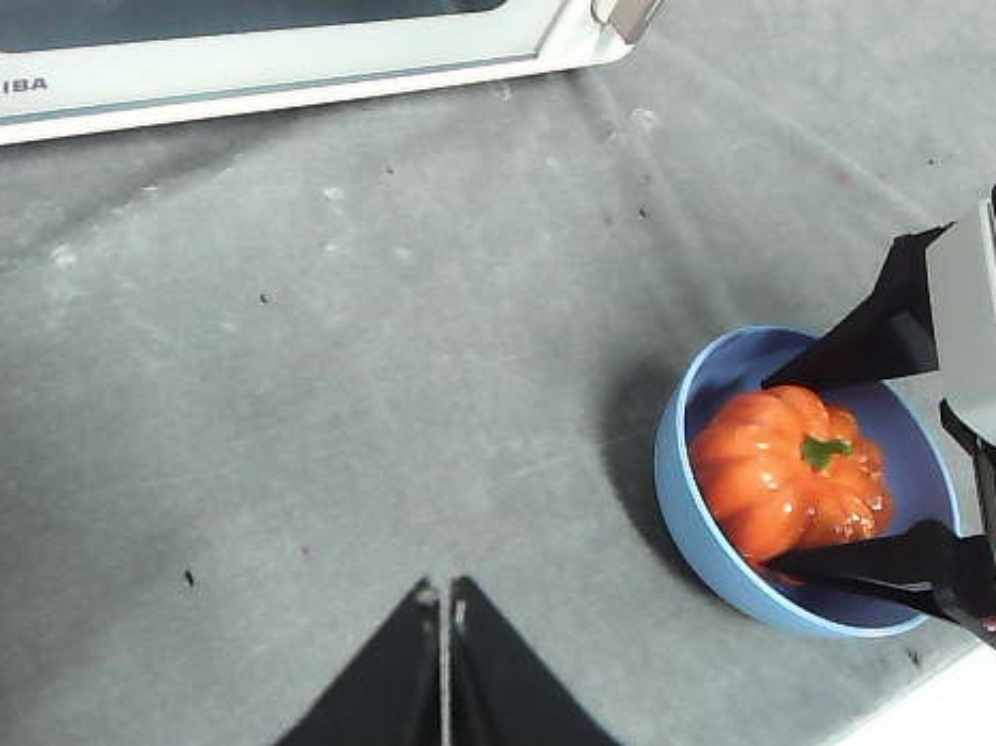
[request] If the gripper moves 42 cm in the direction it points, is it still short of the blue bowl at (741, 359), or not? Answer yes or no.
[reply] No.
[request] If the gripper moves 50 cm in the direction it points, is it still short of the orange pumpkin, or not? Answer yes or no.
[reply] No.
[request] Please say whether the orange pumpkin lies to the right of the robot's hand. Answer yes or no.
[reply] Yes.
[request] Should the TCP slide left or right to align with the blue bowl?
[reply] Right.
